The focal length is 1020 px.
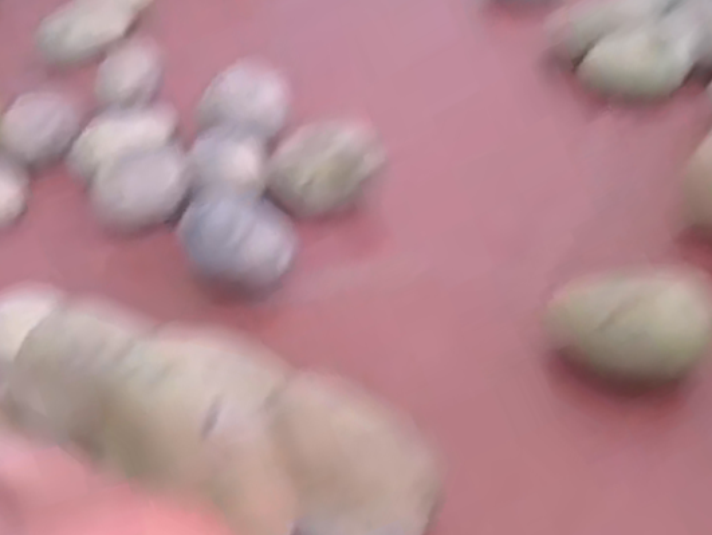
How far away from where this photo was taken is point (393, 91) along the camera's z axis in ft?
2.576

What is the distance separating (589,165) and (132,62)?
32.9cm

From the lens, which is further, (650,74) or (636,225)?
(650,74)

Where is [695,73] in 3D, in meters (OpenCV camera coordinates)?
(0.225, -0.129, 0.709)

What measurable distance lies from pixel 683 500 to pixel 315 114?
0.435 metres

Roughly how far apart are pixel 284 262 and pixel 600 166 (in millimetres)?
230

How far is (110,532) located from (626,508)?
277 mm

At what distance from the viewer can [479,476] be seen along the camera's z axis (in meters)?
0.478

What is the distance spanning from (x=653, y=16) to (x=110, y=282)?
42.7cm

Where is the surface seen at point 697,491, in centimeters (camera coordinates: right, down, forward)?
(15.0, 9.9, 46.0)

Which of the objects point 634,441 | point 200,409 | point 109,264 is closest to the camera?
point 200,409

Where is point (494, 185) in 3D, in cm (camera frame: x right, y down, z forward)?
(9.0, -5.4, 68.7)

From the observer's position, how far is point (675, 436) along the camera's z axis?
487mm

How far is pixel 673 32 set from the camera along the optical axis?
2.369 feet

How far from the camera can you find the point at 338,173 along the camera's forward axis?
0.621m

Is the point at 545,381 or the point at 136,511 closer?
the point at 136,511

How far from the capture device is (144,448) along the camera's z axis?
1.207ft

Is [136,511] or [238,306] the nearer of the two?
[136,511]

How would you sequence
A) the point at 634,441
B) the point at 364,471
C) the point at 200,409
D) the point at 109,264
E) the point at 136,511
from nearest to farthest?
the point at 136,511
the point at 200,409
the point at 364,471
the point at 634,441
the point at 109,264

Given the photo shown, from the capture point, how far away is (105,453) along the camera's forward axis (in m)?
0.375

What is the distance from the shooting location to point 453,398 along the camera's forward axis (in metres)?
0.529

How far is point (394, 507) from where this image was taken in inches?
15.96

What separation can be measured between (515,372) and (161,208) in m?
0.233
